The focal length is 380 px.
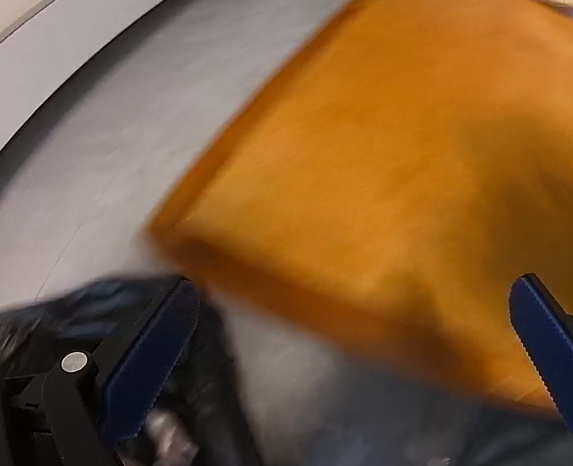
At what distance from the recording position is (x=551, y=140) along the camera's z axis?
0.615 feet

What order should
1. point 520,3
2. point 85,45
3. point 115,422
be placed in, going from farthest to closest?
point 85,45 > point 520,3 > point 115,422

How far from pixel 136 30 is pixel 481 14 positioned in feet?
3.713

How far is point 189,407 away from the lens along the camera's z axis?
47.8cm

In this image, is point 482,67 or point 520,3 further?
point 520,3

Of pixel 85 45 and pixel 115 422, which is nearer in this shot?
pixel 115 422

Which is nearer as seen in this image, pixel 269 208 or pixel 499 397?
pixel 499 397

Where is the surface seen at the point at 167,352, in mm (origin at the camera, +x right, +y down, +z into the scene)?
(-32, 32, 96)

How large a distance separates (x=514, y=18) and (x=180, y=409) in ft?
1.991

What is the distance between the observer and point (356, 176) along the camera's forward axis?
0.593 feet

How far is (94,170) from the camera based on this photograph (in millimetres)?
771

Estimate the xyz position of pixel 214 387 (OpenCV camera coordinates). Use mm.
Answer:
(-76, 154, 358)

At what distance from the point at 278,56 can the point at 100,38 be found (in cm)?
46.8

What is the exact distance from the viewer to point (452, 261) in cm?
15.4

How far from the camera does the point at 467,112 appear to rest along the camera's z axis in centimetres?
20.1

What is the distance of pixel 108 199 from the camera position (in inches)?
28.70

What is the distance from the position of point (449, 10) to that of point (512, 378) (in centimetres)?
29.7

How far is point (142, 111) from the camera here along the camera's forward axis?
855 millimetres

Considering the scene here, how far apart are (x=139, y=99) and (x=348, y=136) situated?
84.3cm

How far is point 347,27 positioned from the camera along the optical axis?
254 mm

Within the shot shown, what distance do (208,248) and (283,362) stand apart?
0.439m

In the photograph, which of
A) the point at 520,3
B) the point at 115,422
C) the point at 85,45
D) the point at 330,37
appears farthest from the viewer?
the point at 85,45

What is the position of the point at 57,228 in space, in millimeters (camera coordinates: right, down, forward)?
(-478, 6, 699)
